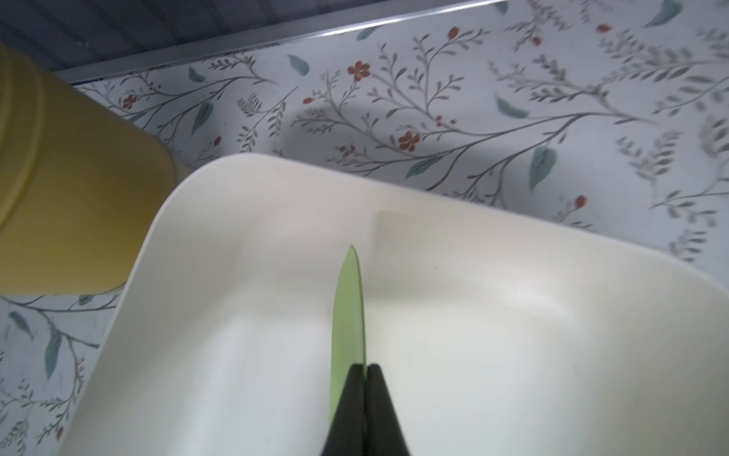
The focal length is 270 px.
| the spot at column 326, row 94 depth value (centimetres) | 22.7 |
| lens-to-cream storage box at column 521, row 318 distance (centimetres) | 16.6 |
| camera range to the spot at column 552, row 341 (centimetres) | 16.0 |
